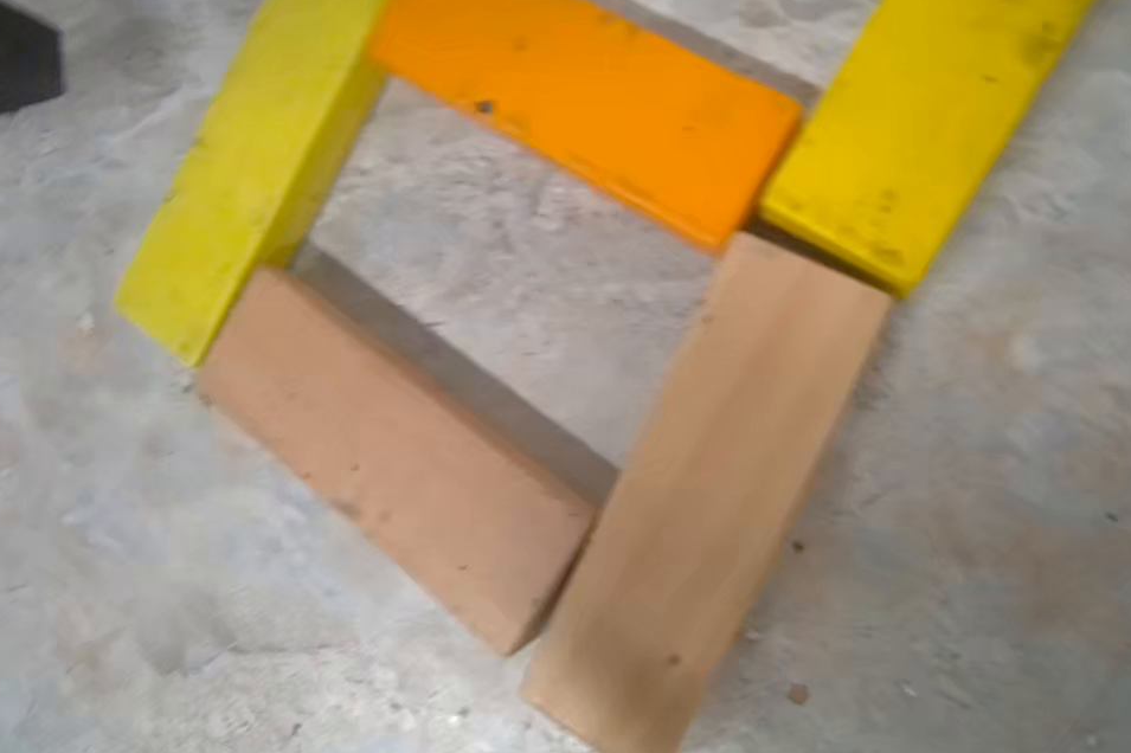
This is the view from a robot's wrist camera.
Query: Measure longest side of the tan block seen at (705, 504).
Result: 91 millimeters
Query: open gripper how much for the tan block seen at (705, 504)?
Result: 31 millimeters
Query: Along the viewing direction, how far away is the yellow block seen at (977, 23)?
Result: 138 millimeters
